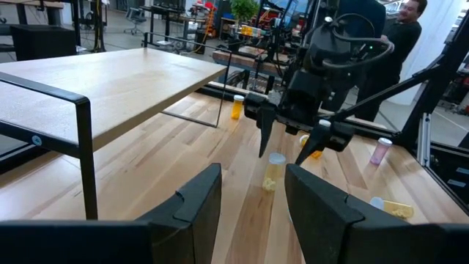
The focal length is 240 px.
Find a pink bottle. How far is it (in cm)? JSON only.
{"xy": [385, 143], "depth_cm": 54.2}
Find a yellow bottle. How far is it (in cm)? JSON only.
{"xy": [237, 109], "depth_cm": 63.2}
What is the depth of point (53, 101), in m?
0.207
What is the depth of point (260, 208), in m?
0.348
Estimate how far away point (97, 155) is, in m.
0.383
